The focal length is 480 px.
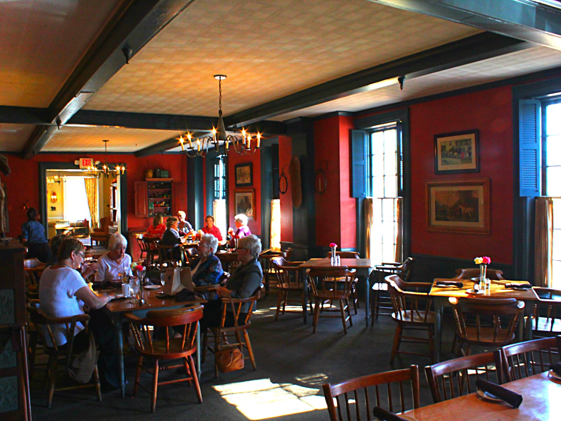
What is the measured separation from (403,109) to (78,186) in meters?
16.8

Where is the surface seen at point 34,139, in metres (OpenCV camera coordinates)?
(-4.79, -1.39, 9.42)

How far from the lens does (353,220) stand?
27.1 ft

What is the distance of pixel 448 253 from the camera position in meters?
6.70

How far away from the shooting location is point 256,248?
16.6 feet

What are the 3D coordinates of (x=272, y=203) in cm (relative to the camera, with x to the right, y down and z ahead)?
(-18, -16, 1104)

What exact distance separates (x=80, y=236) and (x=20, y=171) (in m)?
4.15

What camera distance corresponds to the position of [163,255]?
380 inches

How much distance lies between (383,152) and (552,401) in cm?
610

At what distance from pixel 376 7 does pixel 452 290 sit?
2.84 metres

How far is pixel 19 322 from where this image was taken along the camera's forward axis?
10.0ft

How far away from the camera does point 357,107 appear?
7734 mm

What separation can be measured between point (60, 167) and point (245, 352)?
1041cm

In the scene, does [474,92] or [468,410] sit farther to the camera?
[474,92]

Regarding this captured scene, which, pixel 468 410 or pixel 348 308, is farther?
pixel 348 308

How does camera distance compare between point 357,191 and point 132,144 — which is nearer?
point 357,191

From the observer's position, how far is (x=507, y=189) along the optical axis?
19.5ft

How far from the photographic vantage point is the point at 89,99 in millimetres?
6477

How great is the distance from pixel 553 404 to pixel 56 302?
11.7ft

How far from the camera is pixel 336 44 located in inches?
170

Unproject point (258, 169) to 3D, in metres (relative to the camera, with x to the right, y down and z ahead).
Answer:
(-0.51, -0.98, 11.47)

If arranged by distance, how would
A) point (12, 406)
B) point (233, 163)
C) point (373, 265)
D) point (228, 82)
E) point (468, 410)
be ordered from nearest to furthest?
1. point (468, 410)
2. point (12, 406)
3. point (228, 82)
4. point (373, 265)
5. point (233, 163)

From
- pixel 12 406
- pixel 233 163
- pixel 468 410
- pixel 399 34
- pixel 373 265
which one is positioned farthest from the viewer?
pixel 233 163
